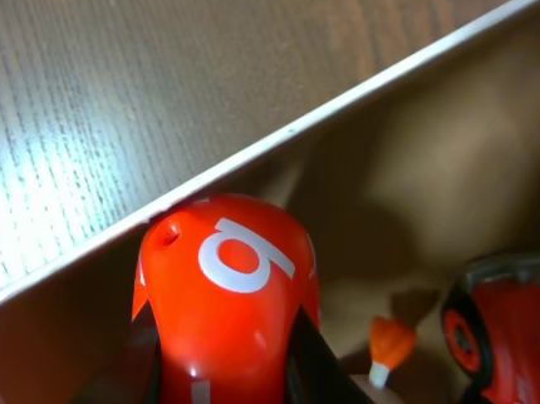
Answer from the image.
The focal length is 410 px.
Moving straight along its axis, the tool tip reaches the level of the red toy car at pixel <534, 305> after 0.032 m.
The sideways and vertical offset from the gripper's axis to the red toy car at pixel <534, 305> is 0.103 m right and 0.022 m down.
